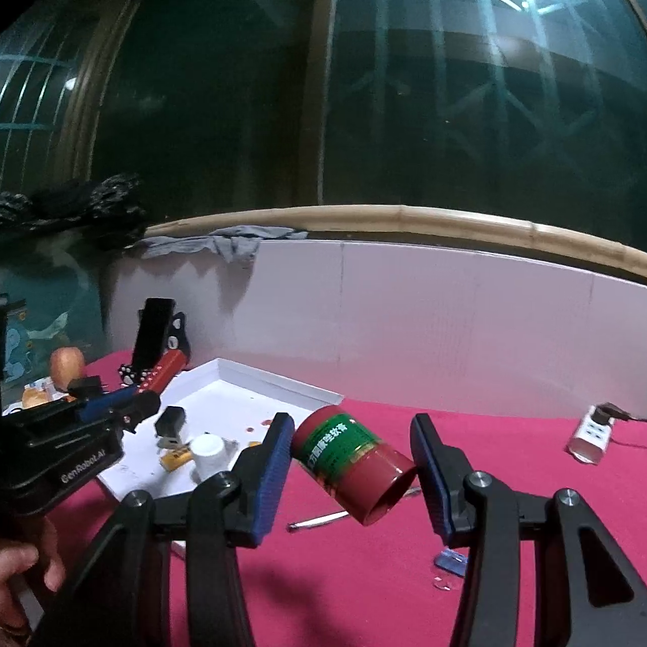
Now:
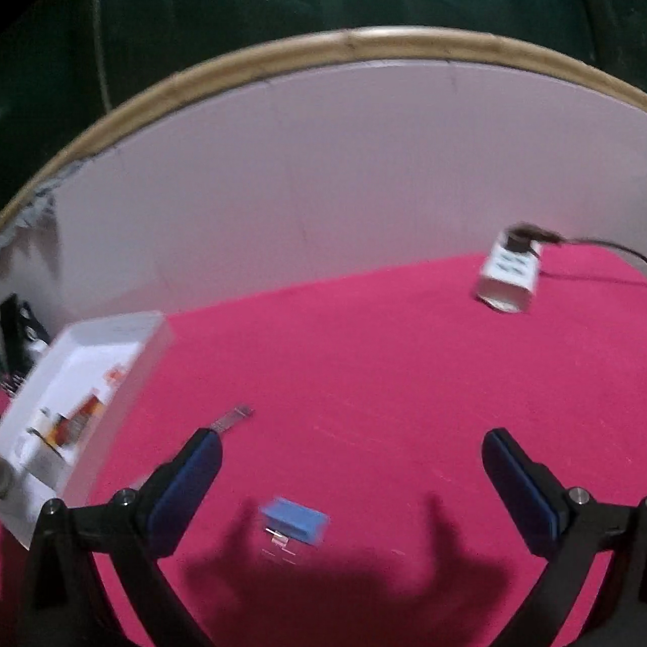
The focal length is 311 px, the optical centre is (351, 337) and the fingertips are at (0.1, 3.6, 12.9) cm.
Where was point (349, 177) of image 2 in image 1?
[505, 342]
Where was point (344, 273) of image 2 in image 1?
[478, 410]
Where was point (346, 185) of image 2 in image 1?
[501, 347]
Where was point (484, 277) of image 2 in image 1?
[576, 438]
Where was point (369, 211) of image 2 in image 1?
[510, 370]
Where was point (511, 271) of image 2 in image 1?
[593, 435]
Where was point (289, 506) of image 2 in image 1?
[453, 557]
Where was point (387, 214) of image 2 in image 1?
[521, 376]
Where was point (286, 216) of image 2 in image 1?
[455, 355]
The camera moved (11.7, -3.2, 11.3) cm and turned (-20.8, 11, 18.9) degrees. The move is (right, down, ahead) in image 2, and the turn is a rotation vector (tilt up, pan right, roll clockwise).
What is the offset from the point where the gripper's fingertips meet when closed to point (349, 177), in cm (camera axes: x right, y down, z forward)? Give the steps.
In image 1: (505, 342)
Lens distortion: too large to triangulate
Depth ≈ 30.1 cm
Right of the camera ≈ -0.2 cm
Down from the camera ≈ -17.1 cm
Offset = (right, down, depth) - fingertips = (-0.2, -17.1, 30.1) - (0.1, 3.6, 12.9) = (-0.3, -20.7, 17.2) cm
Would the fingertips close on that exact spot? no
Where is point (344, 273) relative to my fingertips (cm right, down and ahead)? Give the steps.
In image 1: (478, 410)
Lens distortion: too large to triangulate
Depth ≈ 36.7 cm
Right of the camera = (x - centre x) * depth / focal length = (344 - 351) * 36.7 / 311 = -0.8 cm
Down from the camera = (y - centre y) * depth / focal length = (273 - 337) * 36.7 / 311 = -7.6 cm
Offset = (right, down, depth) - fingertips = (-0.8, -7.6, 36.7) - (0.1, 3.6, 12.9) = (-0.9, -11.2, 23.8) cm
Would the fingertips close on that exact spot? no
